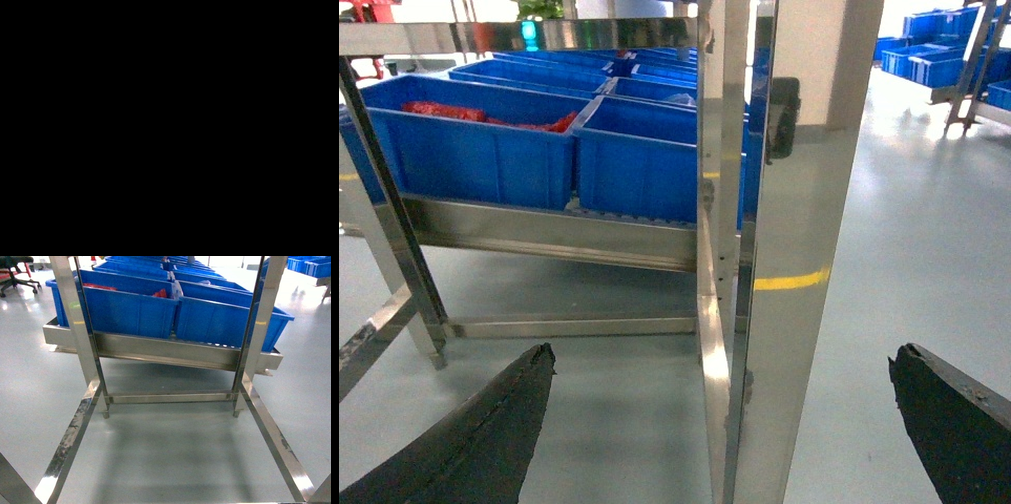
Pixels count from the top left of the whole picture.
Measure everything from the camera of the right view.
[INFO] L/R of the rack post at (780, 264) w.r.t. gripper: right
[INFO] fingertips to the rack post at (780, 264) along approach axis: 0.089 metres
